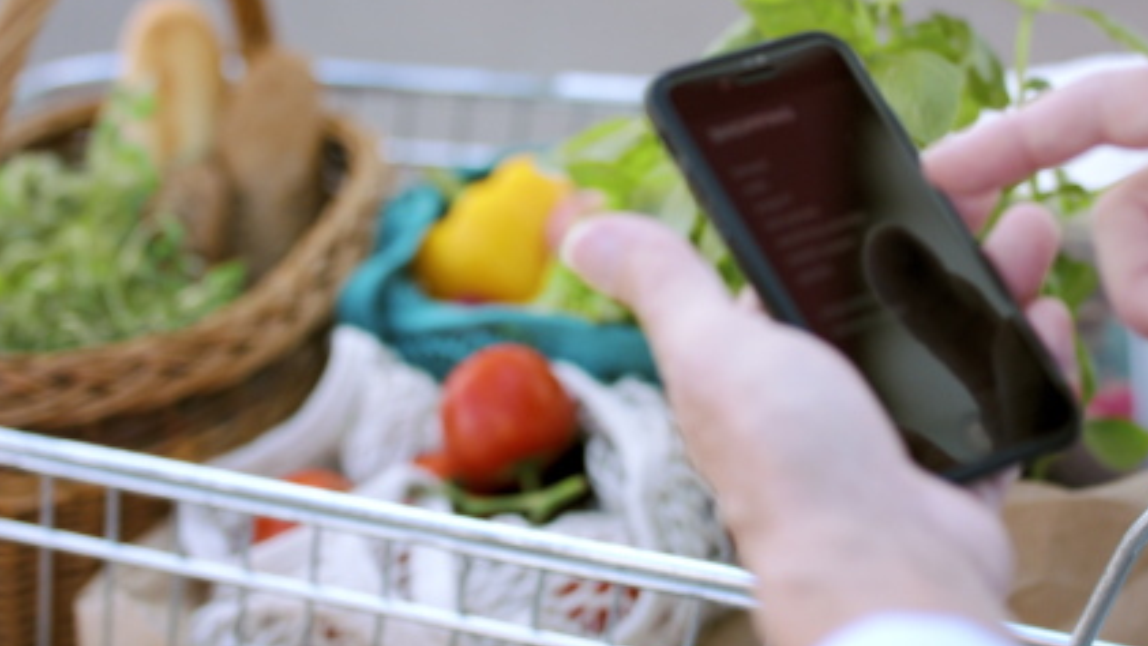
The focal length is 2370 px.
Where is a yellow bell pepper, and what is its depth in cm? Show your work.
Position in the image: (492, 235)
Opposite edges: (440, 298), (549, 175)
Span in the image = √((549 - 440)² + (298 - 175)²) = 164 px
True span ≈ 8.8 cm
Depth = focal length · true span / span in the image = 2370 · 8.8 / 164 = 127.2 cm
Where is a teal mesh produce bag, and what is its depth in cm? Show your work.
Position in the image: (467, 323)
Opposite edges: (355, 271), (655, 377)
Span in the image = √((655 - 355)² + (377 - 271)²) = 318 px
True span ≈ 16.1 cm
Depth = focal length · true span / span in the image = 2370 · 16.1 / 318 = 120.0 cm
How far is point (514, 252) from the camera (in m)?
1.27
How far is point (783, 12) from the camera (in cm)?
95.6
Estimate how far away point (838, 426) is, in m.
0.69
